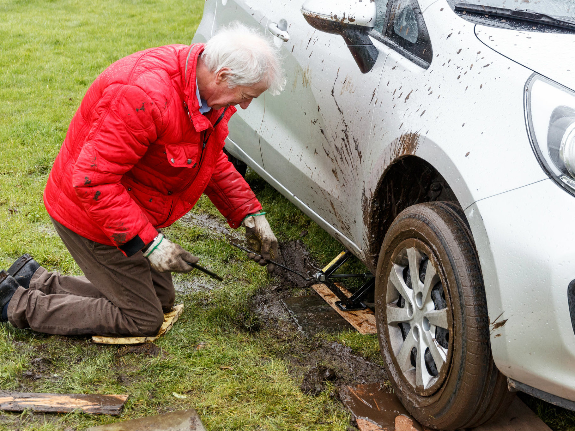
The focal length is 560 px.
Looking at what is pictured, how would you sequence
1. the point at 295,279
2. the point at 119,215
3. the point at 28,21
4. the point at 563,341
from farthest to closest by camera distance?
1. the point at 28,21
2. the point at 295,279
3. the point at 119,215
4. the point at 563,341

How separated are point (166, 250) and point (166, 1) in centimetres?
972

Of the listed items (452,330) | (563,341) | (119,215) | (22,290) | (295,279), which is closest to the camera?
(563,341)

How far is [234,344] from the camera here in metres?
2.59

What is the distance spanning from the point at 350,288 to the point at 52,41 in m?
7.10

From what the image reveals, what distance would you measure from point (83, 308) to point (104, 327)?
5.4 inches

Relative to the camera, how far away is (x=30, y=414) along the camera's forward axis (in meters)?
2.11

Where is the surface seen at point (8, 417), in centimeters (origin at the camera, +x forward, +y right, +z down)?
(210, -105, 76)

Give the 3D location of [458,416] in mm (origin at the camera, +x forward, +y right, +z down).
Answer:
(1820, 551, 649)

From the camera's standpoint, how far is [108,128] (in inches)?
83.2

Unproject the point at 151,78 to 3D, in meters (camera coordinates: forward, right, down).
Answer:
(2.14, -0.52, -0.52)

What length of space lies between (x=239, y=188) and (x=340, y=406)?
1162 millimetres

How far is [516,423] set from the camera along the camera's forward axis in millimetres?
2004

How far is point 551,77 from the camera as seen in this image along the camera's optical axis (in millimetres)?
1628

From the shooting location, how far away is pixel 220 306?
290cm

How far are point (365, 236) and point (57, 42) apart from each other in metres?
7.51

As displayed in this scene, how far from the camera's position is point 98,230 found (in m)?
2.44

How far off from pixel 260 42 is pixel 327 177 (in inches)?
27.0

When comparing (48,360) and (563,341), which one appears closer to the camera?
(563,341)

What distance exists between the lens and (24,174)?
4.44m

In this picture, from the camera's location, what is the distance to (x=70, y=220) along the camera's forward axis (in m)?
2.46

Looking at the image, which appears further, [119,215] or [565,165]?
[119,215]

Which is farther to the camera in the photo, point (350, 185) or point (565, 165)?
point (350, 185)
